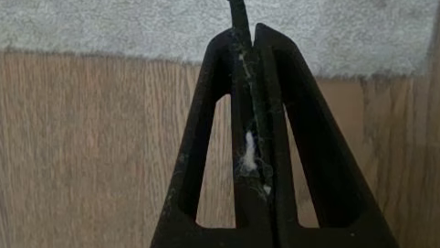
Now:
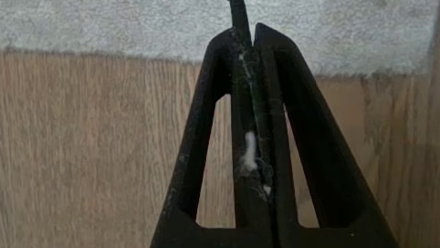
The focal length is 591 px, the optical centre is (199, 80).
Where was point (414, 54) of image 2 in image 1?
[414, 55]
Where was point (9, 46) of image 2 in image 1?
[10, 46]
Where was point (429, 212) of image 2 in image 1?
[428, 213]
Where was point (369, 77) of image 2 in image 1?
[368, 78]
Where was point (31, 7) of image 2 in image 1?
[31, 8]
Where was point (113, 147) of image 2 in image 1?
[113, 148]
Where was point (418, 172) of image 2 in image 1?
[417, 173]
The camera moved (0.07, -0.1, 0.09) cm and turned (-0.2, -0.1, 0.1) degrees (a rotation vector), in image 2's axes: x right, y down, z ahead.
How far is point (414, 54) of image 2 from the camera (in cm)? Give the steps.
Match in image 1: (414, 55)
Lens distortion: small
Without the rotation = (414, 55) rotated by (0.2, 0.1, -0.1) degrees = (415, 53)
Disparity in x = 415 - 414 = 1 px, too small to triangulate
Depth: about 46.7 cm
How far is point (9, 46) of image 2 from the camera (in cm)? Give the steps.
Match in image 1: (10, 46)
Lens distortion: small
Without the rotation = (10, 46) rotated by (0.2, 0.1, -0.1) degrees = (11, 44)
Disparity in x = 11 - 9 = 2 px, too small to triangulate
Depth: about 48.0 cm
